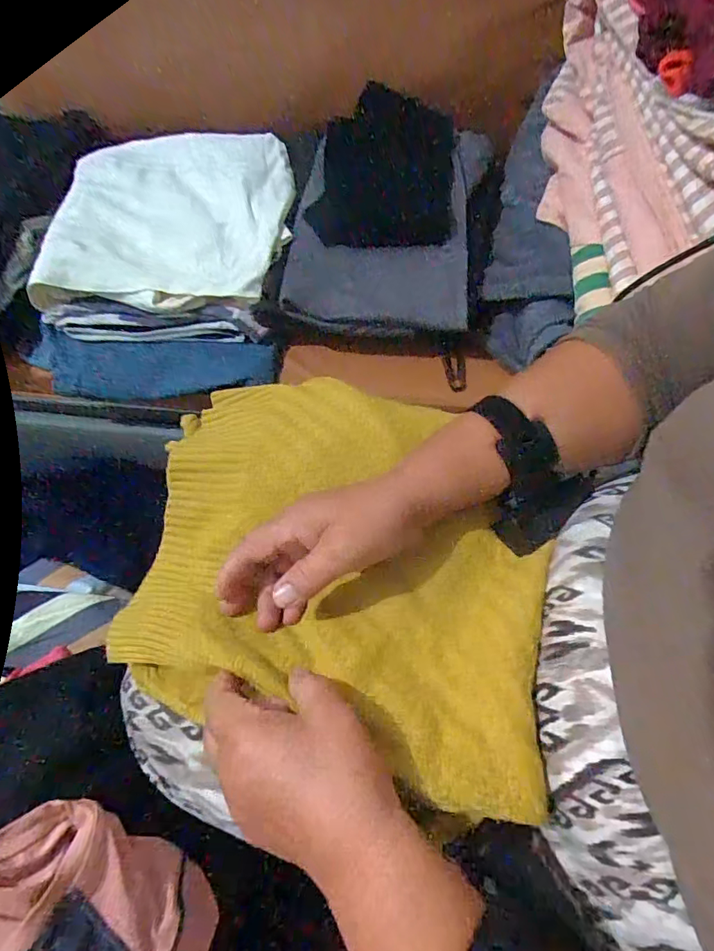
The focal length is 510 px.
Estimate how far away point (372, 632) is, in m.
0.340
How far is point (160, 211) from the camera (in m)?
0.574
